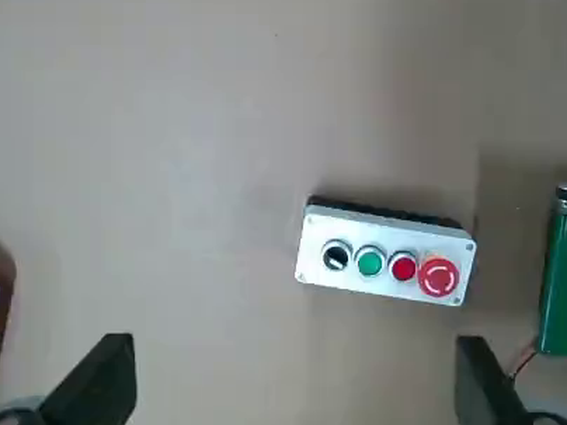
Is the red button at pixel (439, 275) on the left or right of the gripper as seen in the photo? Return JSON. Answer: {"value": "right"}
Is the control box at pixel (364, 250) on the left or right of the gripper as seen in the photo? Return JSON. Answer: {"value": "right"}
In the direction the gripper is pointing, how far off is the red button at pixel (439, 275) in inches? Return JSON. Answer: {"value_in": 13.8}
